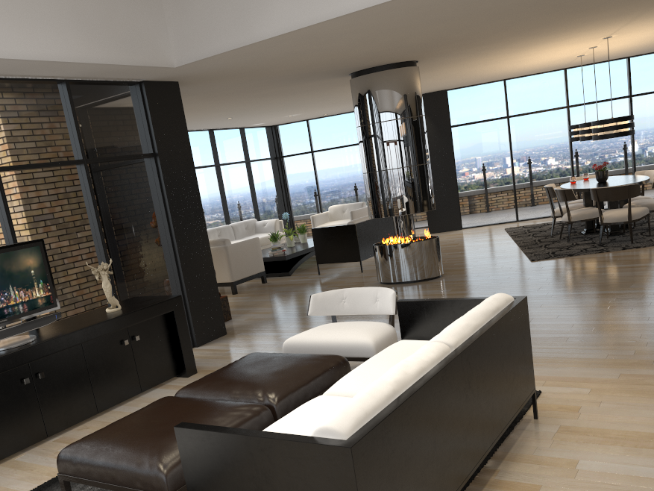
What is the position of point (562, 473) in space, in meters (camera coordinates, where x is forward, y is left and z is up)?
(3.16, -1.16, -1.12)

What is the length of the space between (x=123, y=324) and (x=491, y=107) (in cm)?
980

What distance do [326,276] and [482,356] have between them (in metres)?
7.19

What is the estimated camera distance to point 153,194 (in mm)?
6720

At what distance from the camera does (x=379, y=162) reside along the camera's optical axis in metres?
8.52

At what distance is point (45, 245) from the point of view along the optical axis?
563 centimetres

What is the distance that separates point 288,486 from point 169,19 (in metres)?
5.01

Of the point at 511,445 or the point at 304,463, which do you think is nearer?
the point at 304,463

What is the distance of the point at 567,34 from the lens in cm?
835

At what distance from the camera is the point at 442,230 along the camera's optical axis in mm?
13506

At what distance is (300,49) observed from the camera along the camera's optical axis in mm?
6374

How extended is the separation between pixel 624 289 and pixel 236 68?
4460 mm

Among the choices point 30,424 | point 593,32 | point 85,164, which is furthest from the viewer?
point 593,32

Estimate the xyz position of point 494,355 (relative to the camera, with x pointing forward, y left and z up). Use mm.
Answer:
(3246, -830, -546)

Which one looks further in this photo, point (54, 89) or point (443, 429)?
point (54, 89)

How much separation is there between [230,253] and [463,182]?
564 centimetres

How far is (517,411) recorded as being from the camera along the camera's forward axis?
3.52 m

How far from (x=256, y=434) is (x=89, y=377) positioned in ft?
10.6

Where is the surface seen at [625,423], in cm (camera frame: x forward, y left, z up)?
(361, -166, -99)

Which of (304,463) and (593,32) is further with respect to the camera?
(593,32)

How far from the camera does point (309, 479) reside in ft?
7.17

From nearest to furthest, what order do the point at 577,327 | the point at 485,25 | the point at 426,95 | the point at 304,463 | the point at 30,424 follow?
the point at 304,463 → the point at 30,424 → the point at 577,327 → the point at 485,25 → the point at 426,95

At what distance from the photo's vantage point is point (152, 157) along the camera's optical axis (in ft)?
22.0
